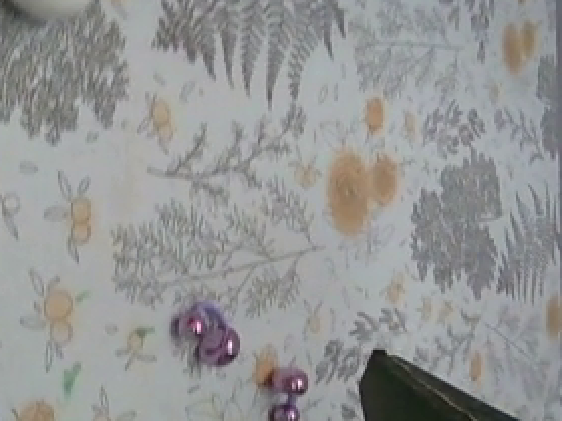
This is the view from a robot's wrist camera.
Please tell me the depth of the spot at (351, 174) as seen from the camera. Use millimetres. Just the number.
453
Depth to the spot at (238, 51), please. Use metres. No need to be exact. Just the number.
0.37
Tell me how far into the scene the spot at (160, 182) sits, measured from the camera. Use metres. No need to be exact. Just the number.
0.32
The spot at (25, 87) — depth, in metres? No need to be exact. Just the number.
0.27
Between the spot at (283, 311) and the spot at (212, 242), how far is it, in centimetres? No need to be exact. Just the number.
6
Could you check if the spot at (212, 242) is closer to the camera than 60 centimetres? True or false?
true
